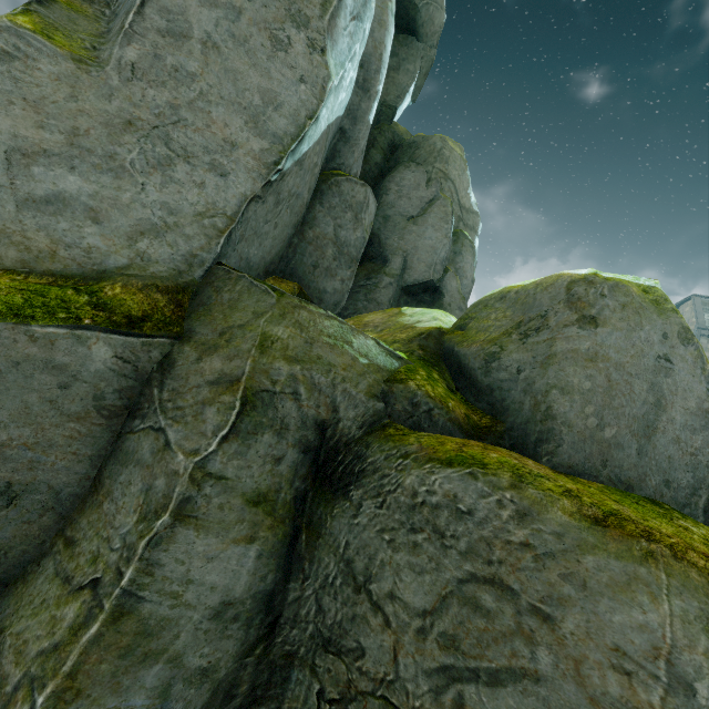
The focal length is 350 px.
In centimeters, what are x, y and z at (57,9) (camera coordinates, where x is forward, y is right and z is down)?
(459, -385, -447)

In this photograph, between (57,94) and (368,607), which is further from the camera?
(57,94)

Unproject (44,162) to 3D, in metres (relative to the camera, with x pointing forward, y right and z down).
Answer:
(4.13, -3.61, -2.24)

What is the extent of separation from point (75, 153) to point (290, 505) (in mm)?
4839

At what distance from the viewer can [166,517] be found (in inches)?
114

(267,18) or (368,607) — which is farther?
(267,18)

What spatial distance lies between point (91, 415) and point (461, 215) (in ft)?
38.2

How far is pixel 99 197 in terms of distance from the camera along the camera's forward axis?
438 cm

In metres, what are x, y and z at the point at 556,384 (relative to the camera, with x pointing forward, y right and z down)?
(3.95, 2.25, 0.34)

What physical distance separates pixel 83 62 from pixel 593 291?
690 centimetres

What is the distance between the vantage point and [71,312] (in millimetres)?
3508

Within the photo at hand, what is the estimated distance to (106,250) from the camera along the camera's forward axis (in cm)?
437

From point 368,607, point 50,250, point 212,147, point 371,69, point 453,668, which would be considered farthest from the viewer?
point 371,69

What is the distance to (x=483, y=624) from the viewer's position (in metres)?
2.81

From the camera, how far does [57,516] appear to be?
337 cm

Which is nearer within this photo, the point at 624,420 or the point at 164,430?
the point at 164,430

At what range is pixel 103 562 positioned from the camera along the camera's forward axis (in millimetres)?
2902

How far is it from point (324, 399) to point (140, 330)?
2.07 metres

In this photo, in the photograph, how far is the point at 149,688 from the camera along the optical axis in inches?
105

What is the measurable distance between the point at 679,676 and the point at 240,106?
7321 mm

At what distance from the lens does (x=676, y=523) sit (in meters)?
3.25

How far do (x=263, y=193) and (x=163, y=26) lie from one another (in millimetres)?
2340

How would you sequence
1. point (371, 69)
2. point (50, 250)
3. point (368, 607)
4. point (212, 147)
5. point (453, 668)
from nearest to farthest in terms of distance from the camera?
1. point (453, 668)
2. point (368, 607)
3. point (50, 250)
4. point (212, 147)
5. point (371, 69)
